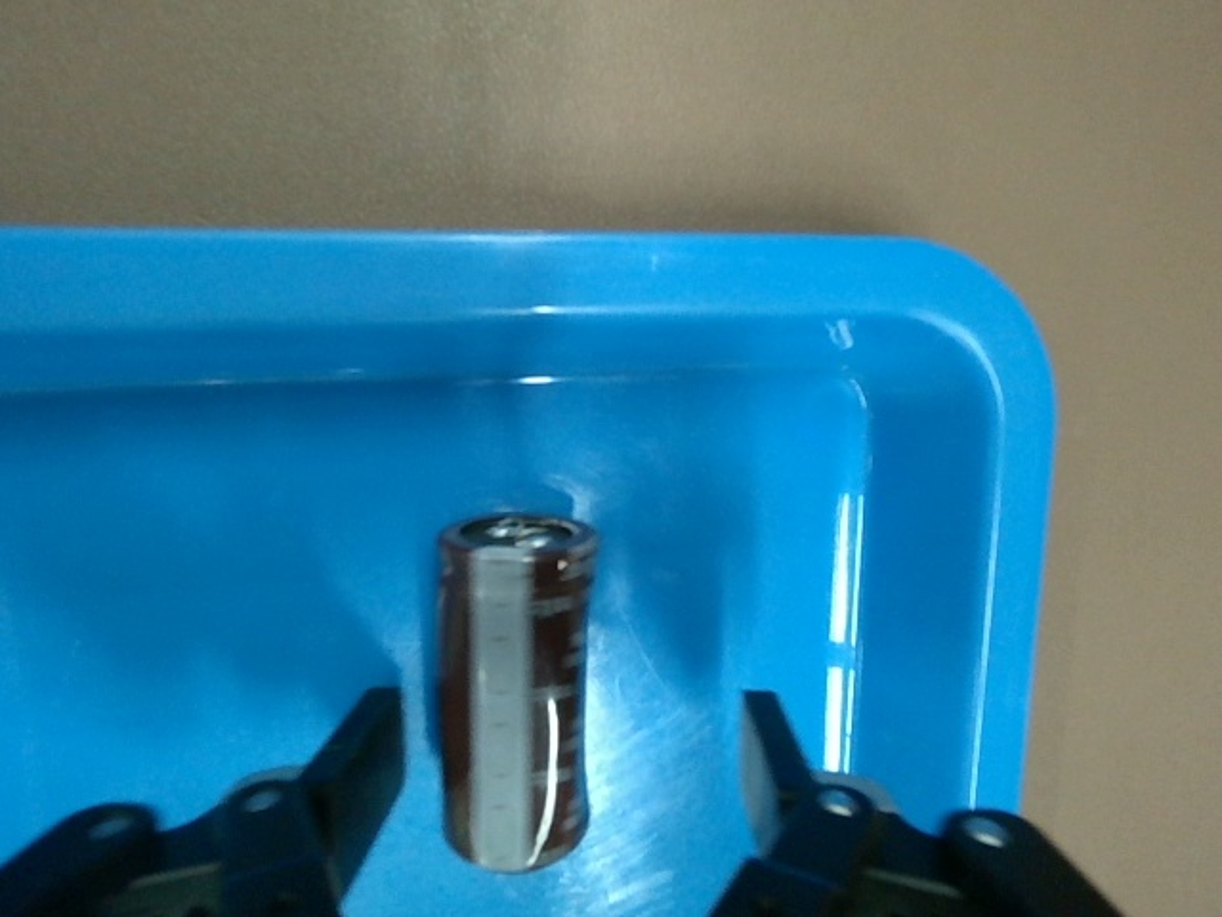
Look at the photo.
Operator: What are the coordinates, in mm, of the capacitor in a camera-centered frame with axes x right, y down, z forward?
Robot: (-18, 39, 129)
